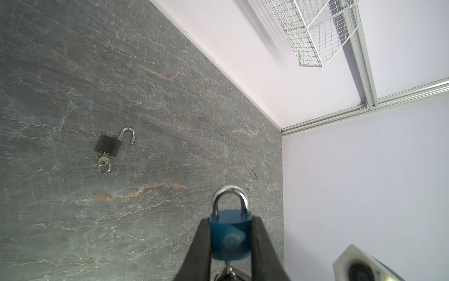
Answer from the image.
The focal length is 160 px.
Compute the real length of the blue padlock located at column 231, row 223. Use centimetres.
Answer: around 4.0 cm
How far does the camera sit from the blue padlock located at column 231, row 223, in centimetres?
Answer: around 8.6 cm
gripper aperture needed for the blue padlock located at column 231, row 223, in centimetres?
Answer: around 2.3 cm
